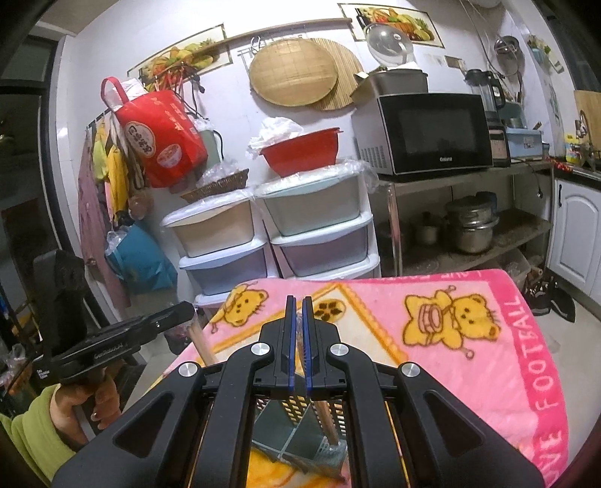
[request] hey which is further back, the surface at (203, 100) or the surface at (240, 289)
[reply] the surface at (203, 100)
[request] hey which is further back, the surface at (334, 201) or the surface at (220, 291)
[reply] the surface at (220, 291)
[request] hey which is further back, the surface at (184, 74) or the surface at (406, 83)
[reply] the surface at (184, 74)
